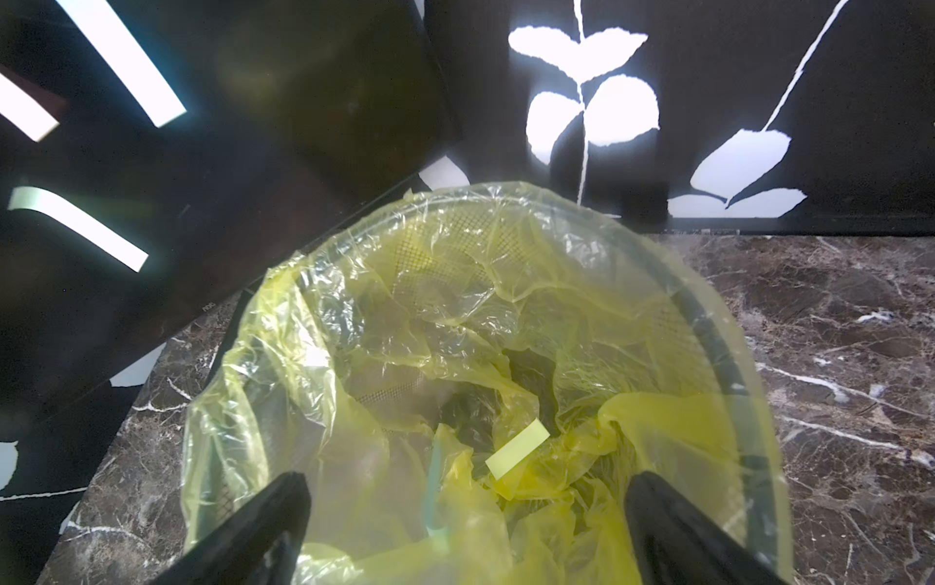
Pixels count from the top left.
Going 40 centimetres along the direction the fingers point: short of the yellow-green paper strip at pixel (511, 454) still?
no
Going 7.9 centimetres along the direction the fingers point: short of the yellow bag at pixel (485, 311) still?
yes
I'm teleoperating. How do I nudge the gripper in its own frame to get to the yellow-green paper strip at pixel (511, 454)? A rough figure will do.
5 centimetres to the right / 18 centimetres down / 16 centimetres forward
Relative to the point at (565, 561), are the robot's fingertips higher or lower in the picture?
higher
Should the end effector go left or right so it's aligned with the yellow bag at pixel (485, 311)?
right
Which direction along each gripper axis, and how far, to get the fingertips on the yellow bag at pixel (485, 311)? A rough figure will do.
2 centimetres to the right / 4 centimetres down / 18 centimetres forward
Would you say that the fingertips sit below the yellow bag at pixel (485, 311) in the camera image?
yes
